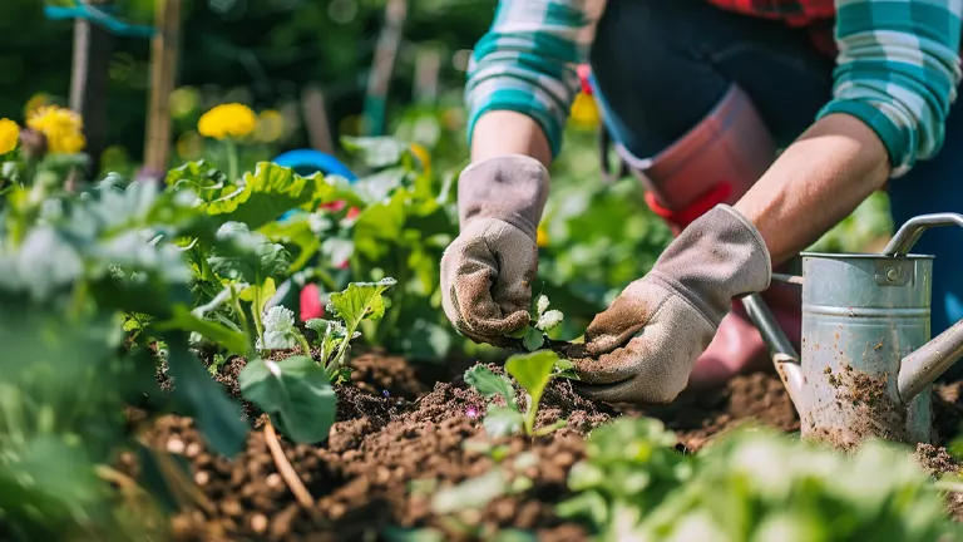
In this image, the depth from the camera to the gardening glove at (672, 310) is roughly 1207 mm.
